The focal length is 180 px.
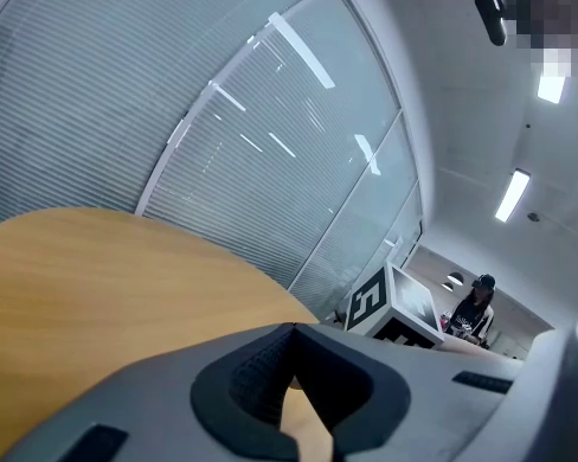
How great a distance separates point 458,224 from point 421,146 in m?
2.601

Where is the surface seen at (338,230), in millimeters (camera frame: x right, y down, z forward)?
(395, -6, 1405)

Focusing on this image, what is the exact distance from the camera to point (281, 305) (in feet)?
2.085

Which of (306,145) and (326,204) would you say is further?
(326,204)

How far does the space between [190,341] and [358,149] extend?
135.4cm

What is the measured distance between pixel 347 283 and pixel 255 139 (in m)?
1.800

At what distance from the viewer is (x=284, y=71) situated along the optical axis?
684mm

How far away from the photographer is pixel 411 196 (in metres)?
2.042

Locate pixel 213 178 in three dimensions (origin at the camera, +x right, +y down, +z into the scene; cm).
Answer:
(-33.1, -23.4, 74.4)

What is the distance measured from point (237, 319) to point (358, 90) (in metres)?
1.365

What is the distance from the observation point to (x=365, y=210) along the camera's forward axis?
151.6 centimetres

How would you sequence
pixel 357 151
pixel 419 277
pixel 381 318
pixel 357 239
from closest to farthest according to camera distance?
pixel 381 318
pixel 357 151
pixel 357 239
pixel 419 277

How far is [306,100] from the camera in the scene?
805mm

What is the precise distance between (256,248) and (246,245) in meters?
0.066

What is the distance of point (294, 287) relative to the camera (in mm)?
1403

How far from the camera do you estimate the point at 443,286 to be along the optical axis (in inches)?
155.73

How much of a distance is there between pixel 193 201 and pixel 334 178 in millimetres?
860

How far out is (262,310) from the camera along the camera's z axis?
1.714ft

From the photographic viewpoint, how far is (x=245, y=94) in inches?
25.71

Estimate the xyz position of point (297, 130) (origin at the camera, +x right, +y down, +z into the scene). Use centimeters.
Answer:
(4.4, -52.0, 86.2)

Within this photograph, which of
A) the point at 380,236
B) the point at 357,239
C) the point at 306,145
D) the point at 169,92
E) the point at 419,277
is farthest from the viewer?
the point at 419,277

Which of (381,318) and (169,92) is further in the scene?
(169,92)

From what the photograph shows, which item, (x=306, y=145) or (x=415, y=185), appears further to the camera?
(x=415, y=185)
